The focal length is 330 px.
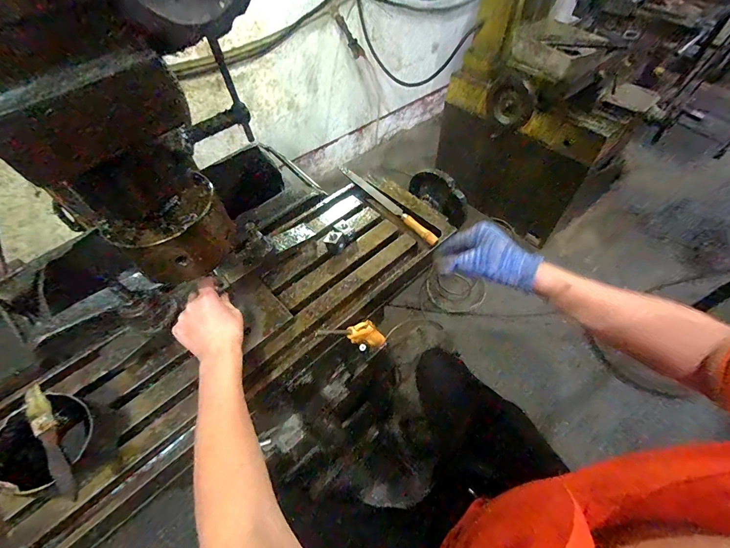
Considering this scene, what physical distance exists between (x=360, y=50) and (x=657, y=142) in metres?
1.37

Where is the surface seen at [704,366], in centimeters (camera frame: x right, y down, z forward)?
(35.6, 9.7, 34.7)

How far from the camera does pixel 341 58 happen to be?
172.9 centimetres

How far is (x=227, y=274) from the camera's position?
509 millimetres

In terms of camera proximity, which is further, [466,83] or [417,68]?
[417,68]

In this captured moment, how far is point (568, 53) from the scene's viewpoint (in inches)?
38.28

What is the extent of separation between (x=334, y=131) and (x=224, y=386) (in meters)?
1.95

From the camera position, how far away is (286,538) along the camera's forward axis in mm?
269

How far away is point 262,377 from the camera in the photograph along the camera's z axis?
467 mm

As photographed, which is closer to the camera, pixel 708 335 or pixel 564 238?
pixel 708 335

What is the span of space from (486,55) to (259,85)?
44.46 inches

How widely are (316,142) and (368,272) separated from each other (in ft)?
5.48

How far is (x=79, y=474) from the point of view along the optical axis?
1.236 feet

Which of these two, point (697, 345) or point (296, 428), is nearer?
point (697, 345)

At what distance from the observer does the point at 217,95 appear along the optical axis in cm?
139.7

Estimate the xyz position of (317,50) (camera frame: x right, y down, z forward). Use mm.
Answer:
(-233, -1090, 1615)

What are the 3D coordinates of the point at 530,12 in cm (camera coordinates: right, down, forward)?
(79.3, -124.9, 158.5)

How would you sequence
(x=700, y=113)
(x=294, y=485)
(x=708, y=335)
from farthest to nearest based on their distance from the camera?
(x=700, y=113) → (x=294, y=485) → (x=708, y=335)

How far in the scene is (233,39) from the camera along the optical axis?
1.33 metres

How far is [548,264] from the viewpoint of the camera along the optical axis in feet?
1.33

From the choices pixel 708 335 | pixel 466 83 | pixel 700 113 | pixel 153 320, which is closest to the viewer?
pixel 708 335

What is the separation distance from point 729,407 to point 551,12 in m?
1.92

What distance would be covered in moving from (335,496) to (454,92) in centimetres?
178.0
